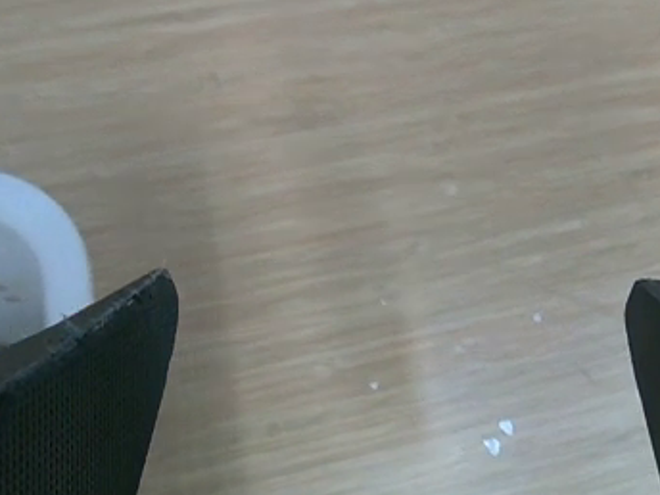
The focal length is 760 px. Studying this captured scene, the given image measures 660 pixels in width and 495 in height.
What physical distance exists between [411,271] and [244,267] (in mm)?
75

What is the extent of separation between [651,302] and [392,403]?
21.3 cm

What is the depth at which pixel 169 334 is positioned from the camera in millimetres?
155

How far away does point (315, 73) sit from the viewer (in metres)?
0.360

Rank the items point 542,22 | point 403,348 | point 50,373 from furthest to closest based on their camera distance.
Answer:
point 542,22 > point 403,348 > point 50,373

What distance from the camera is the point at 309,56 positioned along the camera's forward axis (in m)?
0.362

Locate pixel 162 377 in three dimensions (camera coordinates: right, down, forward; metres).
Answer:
(-0.031, 0.024, 0.149)

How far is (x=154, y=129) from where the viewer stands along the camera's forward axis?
355mm

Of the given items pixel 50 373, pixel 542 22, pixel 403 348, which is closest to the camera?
pixel 50 373

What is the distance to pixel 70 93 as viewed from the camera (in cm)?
35.8

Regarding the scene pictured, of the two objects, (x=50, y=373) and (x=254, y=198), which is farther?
(x=254, y=198)

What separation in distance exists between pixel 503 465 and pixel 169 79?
0.233 m

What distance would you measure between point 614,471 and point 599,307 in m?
0.073

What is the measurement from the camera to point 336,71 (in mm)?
360

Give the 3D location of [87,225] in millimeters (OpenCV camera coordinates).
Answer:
(-106, -10, 348)

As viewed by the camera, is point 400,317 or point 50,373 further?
point 400,317

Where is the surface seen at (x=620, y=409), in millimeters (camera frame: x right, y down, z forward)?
(133, 75, 337)

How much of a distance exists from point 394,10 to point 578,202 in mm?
131

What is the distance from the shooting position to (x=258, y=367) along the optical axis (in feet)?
1.113

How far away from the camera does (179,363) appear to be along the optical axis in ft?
1.113

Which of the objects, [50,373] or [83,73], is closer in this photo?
[50,373]

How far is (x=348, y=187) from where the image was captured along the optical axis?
1.154 feet

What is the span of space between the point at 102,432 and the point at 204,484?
223 millimetres
